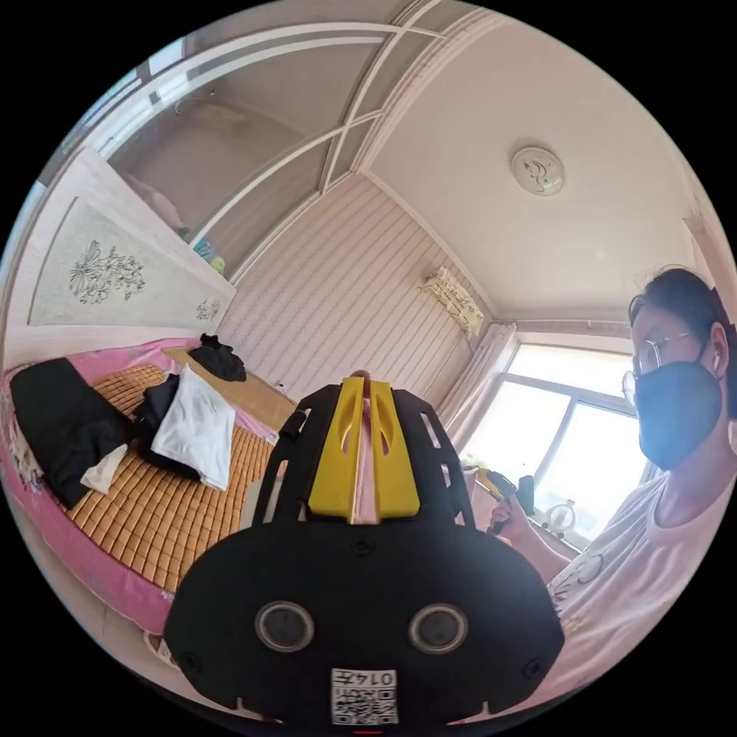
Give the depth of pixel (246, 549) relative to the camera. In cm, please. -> 4.1 cm
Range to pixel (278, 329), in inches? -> 73.7 in
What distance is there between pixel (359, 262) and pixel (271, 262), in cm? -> 86.2 cm
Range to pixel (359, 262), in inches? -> 79.1 in
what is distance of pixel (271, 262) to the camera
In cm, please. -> 170.8 cm
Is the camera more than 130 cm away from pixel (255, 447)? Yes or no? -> No
